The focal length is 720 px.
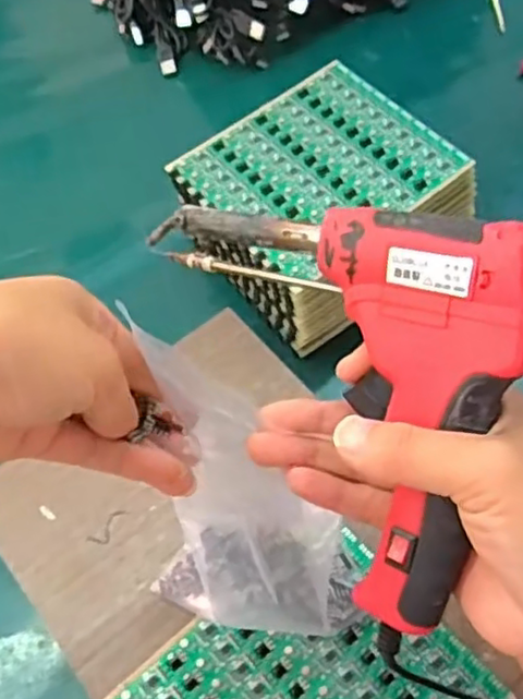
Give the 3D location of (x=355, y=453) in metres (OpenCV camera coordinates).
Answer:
(0.033, 0.036, 0.244)

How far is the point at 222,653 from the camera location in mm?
376

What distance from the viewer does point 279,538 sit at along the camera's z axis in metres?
0.392

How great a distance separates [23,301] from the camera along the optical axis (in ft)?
0.791

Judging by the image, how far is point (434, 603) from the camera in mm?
257

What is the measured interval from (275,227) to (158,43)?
0.455 m

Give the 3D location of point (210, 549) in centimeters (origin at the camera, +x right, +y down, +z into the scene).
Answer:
(-2.6, 10.8, 38.8)

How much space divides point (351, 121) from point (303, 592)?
0.318 m

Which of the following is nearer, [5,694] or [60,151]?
[5,694]

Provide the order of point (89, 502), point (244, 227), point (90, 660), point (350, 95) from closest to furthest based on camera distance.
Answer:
point (244, 227), point (90, 660), point (89, 502), point (350, 95)

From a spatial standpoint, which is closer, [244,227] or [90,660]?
[244,227]

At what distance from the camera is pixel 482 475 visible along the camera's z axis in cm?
22.0

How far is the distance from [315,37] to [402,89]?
10.2cm

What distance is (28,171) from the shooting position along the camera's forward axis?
67.9cm

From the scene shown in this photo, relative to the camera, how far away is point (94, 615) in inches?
15.61

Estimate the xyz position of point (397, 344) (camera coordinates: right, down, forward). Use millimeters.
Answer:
(49, -2, 255)

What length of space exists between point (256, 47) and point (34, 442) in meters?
0.476

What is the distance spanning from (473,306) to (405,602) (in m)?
0.111

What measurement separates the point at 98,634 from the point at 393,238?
27.1 centimetres

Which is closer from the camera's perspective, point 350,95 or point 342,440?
point 342,440

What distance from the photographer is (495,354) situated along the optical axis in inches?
9.14

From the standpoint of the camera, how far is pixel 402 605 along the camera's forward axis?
0.848ft

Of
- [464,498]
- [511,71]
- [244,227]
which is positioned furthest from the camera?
[511,71]
